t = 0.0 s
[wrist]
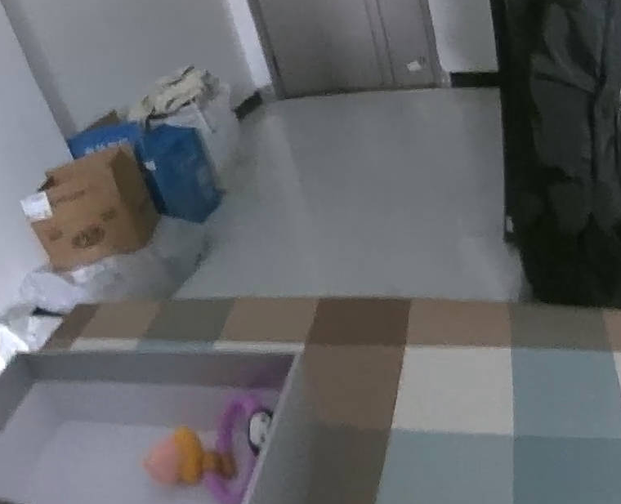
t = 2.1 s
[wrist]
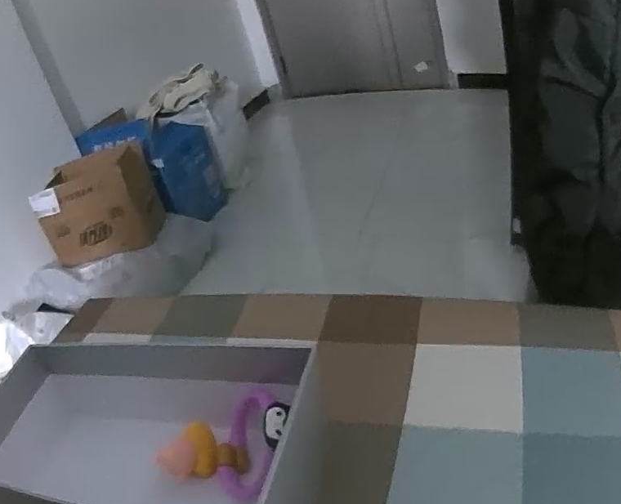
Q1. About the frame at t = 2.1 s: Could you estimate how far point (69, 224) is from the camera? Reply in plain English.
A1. Maybe 113.1 cm.

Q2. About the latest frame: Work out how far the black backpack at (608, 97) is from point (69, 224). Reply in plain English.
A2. Estimated: 113.3 cm.

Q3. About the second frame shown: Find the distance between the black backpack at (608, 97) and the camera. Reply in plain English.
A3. Estimated at 34.1 cm.

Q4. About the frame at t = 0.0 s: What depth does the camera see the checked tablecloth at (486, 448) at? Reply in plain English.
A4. Approximately 22.2 cm.

